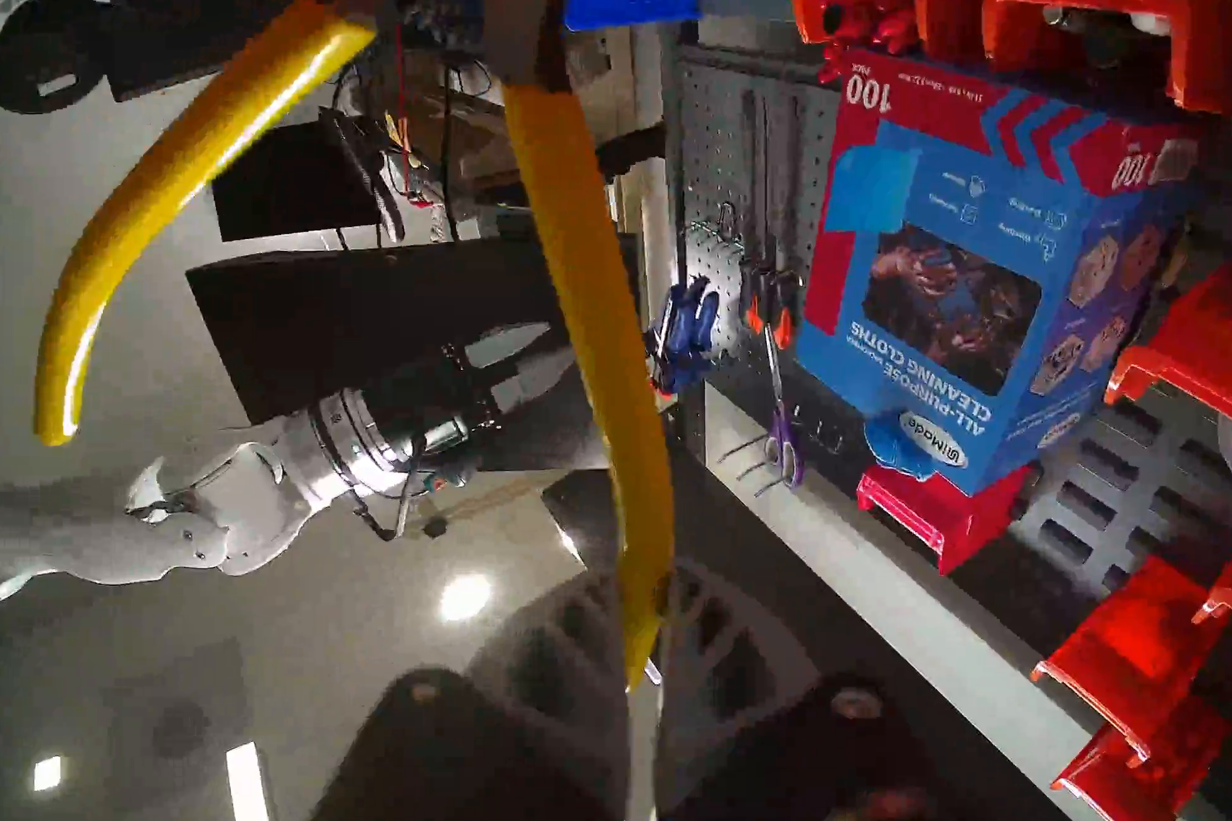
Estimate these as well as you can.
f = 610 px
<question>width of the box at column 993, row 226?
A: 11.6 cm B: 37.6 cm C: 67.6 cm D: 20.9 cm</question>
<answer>D: 20.9 cm</answer>
